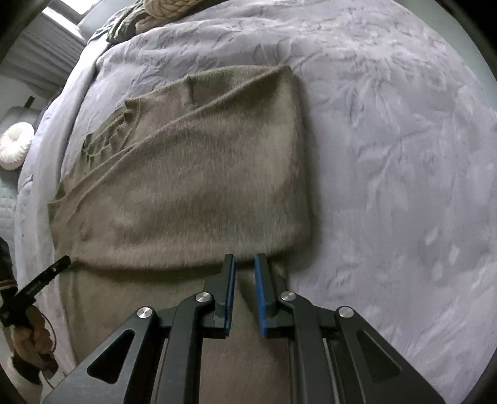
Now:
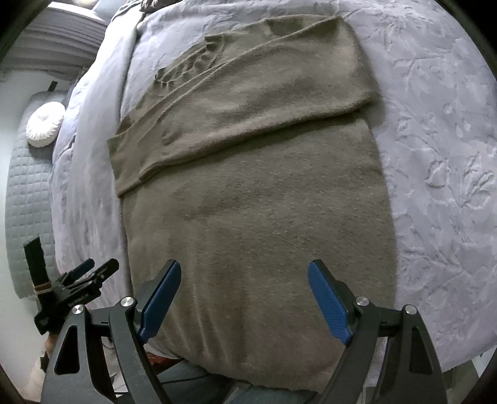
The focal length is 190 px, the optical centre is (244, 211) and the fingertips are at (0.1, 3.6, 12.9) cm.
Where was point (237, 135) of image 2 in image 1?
[128, 266]
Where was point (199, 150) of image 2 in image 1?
[103, 266]
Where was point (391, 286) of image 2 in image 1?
out of view
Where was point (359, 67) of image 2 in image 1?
[288, 180]
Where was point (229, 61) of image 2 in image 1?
[134, 147]
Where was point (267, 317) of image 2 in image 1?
out of view
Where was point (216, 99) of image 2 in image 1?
[116, 203]
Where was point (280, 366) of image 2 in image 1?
out of view
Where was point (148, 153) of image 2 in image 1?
[72, 240]
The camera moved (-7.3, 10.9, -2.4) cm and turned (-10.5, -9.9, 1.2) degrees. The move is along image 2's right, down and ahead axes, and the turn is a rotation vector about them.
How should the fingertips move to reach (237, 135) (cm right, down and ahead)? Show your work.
Same point in image 1: (128, 266)
Lens distortion: too large to triangulate
Depth by eye ≈ 20.0 cm
Right of the camera ≈ -0.7 cm
Down from the camera ≈ -8.5 cm
From the fingertips = (right, down, depth) - fingertips = (-0.7, -8.5, 20.0) - (0.1, 3.6, 12.9) = (-0.8, -12.1, 7.1) cm
Would closing now pinch that exact spot? no
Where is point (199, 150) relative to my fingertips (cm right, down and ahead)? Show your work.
Same point in image 1: (103, 266)
Lens distortion: too large to triangulate
Depth by eye ≈ 22.3 cm
Right of the camera ≈ -5.5 cm
Down from the camera ≈ -7.6 cm
From the fingertips = (right, down, depth) - fingertips = (-5.5, -7.6, 22.3) - (0.1, 3.6, 12.9) = (-5.6, -11.2, 9.4) cm
Would closing now pinch that exact spot? no
